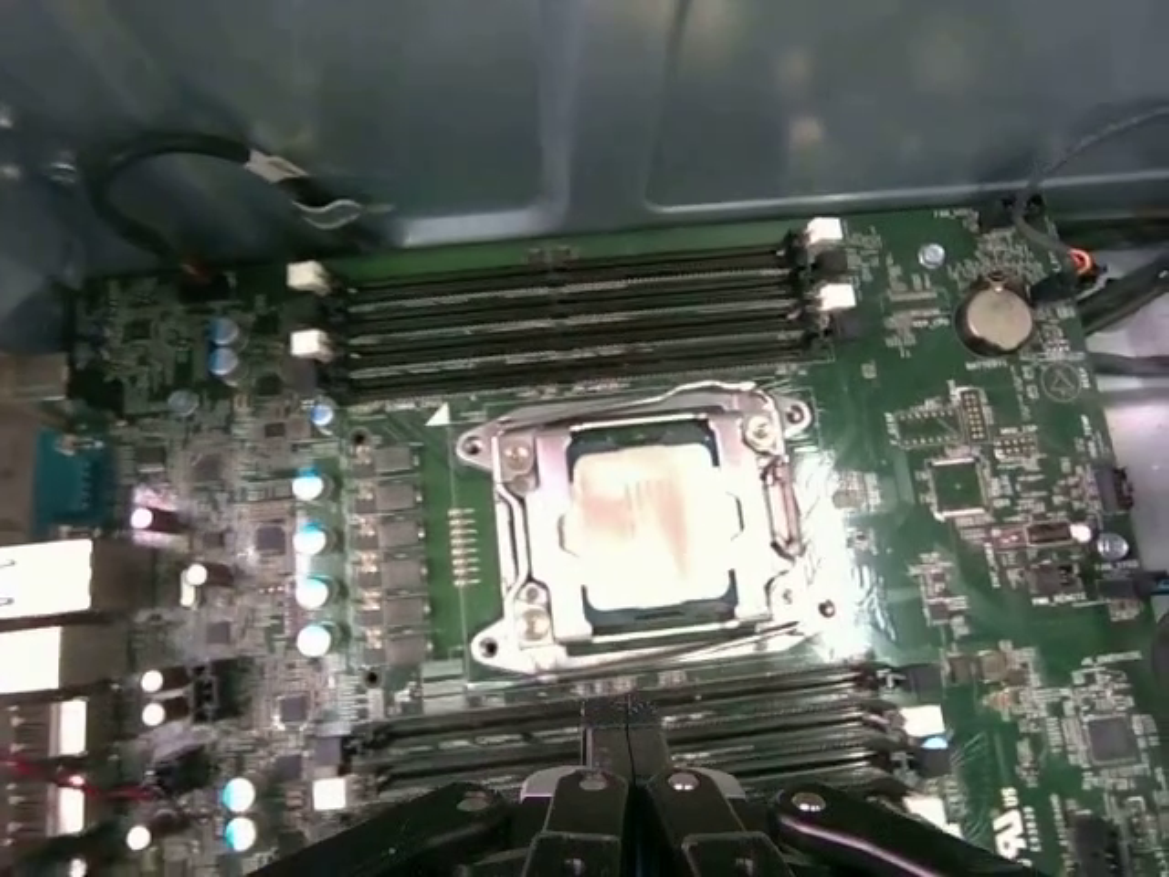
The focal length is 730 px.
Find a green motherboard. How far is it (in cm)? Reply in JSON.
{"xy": [822, 483], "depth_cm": 21.0}
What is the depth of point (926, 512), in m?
0.21
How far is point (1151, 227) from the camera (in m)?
0.25
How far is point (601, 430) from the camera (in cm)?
20.5
